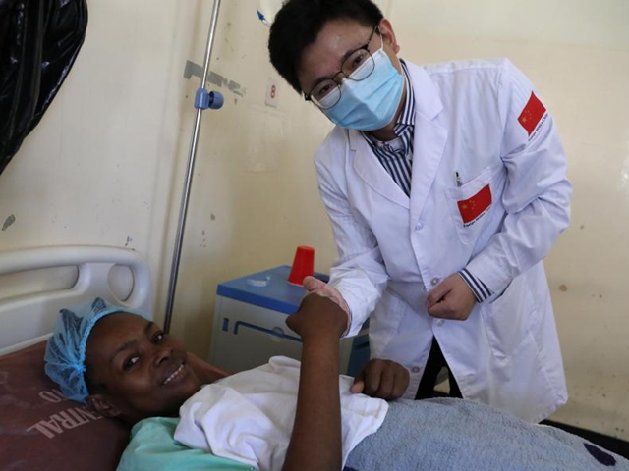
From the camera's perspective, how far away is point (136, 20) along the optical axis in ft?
5.01

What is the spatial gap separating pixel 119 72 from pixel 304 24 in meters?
0.58

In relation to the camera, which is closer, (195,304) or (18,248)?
(18,248)

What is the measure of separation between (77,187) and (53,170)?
0.32ft

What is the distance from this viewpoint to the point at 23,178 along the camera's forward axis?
1283mm

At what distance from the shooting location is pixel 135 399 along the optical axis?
3.84 ft

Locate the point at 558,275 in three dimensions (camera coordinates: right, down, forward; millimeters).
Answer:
(1217, 199, 2824)

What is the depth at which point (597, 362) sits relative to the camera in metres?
2.80

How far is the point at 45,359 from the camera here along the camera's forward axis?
3.84 feet

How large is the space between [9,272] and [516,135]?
1.22 m

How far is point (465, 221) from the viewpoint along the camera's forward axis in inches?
55.9

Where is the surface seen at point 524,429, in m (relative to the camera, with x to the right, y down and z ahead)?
(0.41, 0.38, 1.09)

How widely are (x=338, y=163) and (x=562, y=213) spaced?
23.0 inches

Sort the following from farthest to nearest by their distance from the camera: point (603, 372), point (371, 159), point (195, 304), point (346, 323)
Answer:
point (603, 372) > point (195, 304) > point (371, 159) > point (346, 323)

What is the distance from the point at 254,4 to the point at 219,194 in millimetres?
771

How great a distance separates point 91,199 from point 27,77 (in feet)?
1.88

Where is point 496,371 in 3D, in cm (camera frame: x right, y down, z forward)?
(49, 36, 150)

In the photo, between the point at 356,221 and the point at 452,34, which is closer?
the point at 356,221

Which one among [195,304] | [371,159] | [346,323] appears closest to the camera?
[346,323]

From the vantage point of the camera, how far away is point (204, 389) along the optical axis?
1.16 m

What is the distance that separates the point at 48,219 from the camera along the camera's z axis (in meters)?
1.37

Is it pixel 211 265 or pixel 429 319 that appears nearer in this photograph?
pixel 429 319

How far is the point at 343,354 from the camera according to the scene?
1.82m
